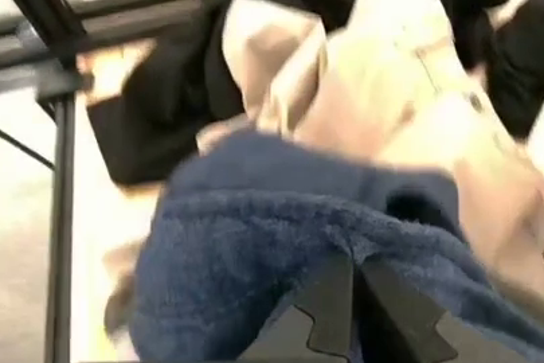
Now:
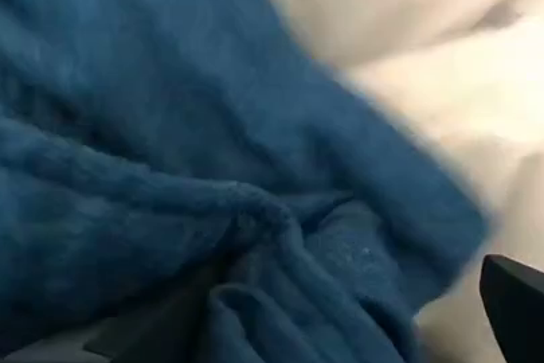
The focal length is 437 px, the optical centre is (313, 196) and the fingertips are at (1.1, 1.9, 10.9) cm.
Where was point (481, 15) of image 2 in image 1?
[400, 116]
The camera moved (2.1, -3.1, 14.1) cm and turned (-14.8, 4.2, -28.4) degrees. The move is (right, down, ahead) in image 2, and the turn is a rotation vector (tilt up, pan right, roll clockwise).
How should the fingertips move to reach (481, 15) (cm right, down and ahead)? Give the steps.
Match in image 1: (400, 116)
Lens distortion: small
Corrected for the turn = (400, 116) rotated by (14.8, -4.2, 28.4) degrees = (430, 46)
Shift in x = 430 - 481 = -51 px
Pixels from centre = 430 - 313 = 117 px
Depth = (focal length * move right - pixels from centre * move ahead) / shift = (437 * 2.1 - 117 * 14.1) / (-51) = (917.7 - 1649.7) / (-51) = -732 / (-51) = 14.4 cm
Right of the camera = (x - centre x) * depth / focal length = (481 - 313) * 14.4 / 437 = 5.5 cm
Down from the camera = (y - centre y) * depth / focal length = (15 - 196) * 14.4 / 437 = -6.0 cm
Offset = (right, down, depth) - fingertips = (5.5, -6.0, 14.4) - (1.1, 1.9, 10.9) = (4.4, -7.9, 3.5) cm
If I closed now, would that point be between the fingertips? no
